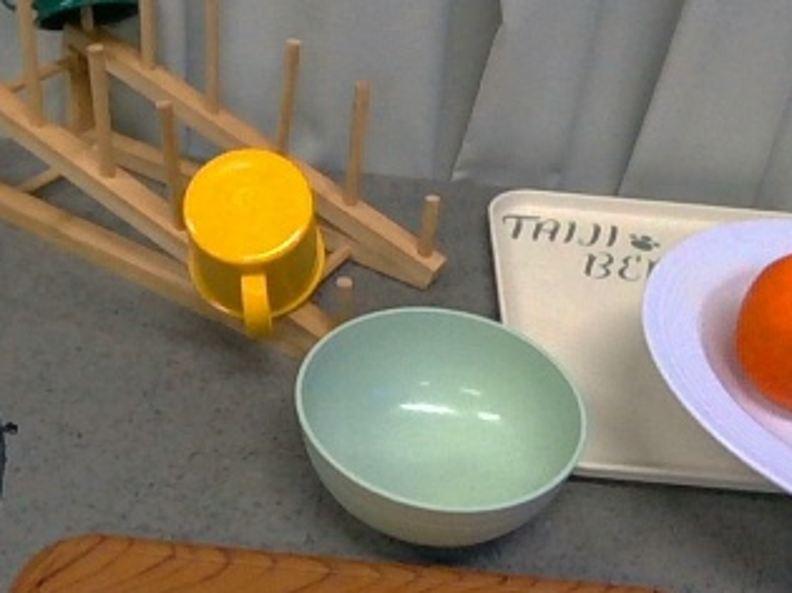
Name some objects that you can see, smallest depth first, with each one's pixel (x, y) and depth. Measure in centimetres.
yellow mug: [250, 217], 51.2 cm
light green bowl: [441, 428], 52.2 cm

